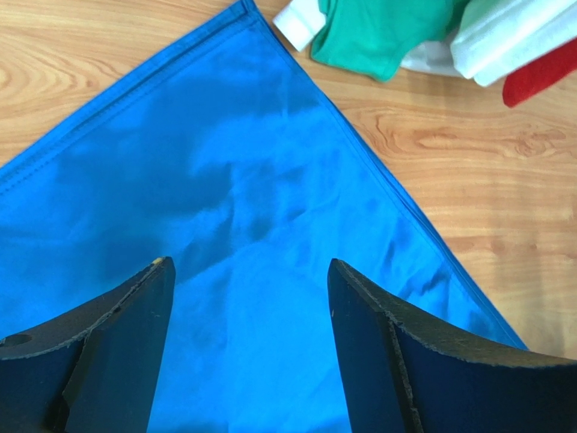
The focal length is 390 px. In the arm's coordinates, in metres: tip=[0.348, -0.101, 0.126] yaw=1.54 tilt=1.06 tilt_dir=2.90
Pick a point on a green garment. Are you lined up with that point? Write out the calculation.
Green garment: at (376, 29)
Going straight down, the gripper lands at: (190, 273)
Offset right in the picture: about 0.139 m
Offset up in the picture: about 0.196 m
Picture right, in the arm's axes = (cos(yaw), sin(yaw)) = (cos(1.54), sin(1.54)) = (0.031, 1.000)
Picture up, in the arm's axes = (-sin(yaw), cos(yaw)) = (-1.000, 0.031)
Move = offset right * picture right + offset up * picture up = 0.139 * (0.031, 1.000) + 0.196 * (-1.000, 0.031) = (-0.192, 0.145) m
Target = tip + move = (0.348, -0.101) + (-0.192, 0.145) = (0.156, 0.044) m
Length of the move = sqrt((-0.192)^2 + 0.145^2) = 0.241 m
Lined up (within 0.02 m)? 0.241 >= 0.02, so no
